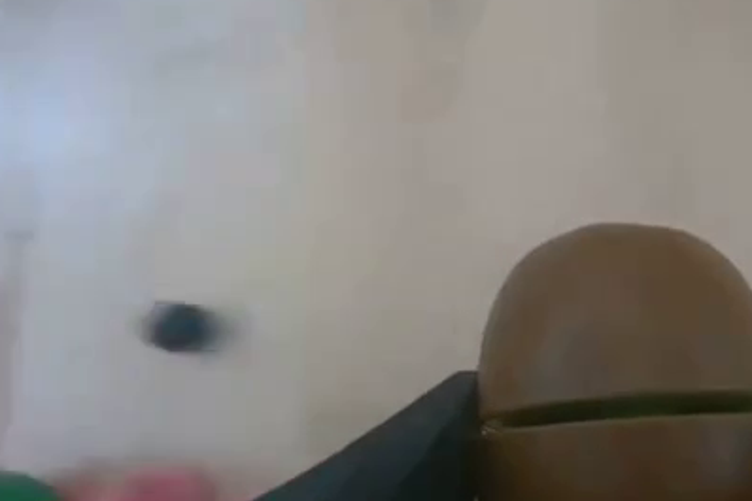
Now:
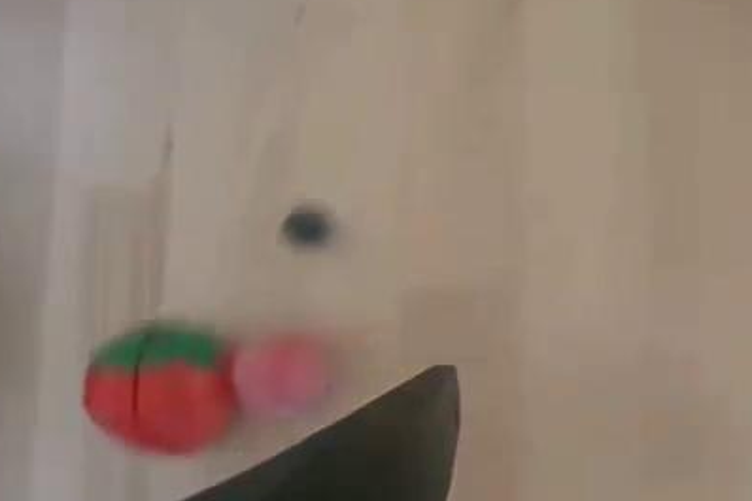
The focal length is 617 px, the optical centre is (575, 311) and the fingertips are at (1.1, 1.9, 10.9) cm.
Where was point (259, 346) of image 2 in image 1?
[115, 491]
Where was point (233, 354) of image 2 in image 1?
out of view
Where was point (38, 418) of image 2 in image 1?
out of view
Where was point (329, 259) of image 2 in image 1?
[206, 366]
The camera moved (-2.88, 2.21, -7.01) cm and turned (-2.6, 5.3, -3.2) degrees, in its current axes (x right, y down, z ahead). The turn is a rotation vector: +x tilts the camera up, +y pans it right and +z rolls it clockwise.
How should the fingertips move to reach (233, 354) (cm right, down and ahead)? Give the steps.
In image 1: out of view, so can't triangulate
Depth by eye ≈ 22.3 cm
Right of the camera = (x − centre x) × depth / focal length = (233 − 575) × 22.3 / 617 = -12.4 cm
Down from the camera = (y − centre y) × depth / focal length = (354 − 311) × 22.3 / 617 = 1.6 cm
Offset = (right, down, depth) − fingertips = (-12.4, 1.6, 22.3) − (1.1, 1.9, 10.9) = (-13.5, -0.3, 11.4) cm
Between the fingers? no
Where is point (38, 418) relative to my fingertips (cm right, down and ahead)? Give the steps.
In image 1: out of view, so can't triangulate
Depth by eye ≈ 23.1 cm
Right of the camera ≈ -20.4 cm
Down from the camera ≈ 4.1 cm
Offset = (right, down, depth) − fingertips = (-20.4, 4.1, 23.1) − (1.1, 1.9, 10.9) = (-21.5, 2.2, 12.2) cm
Between the fingers? no
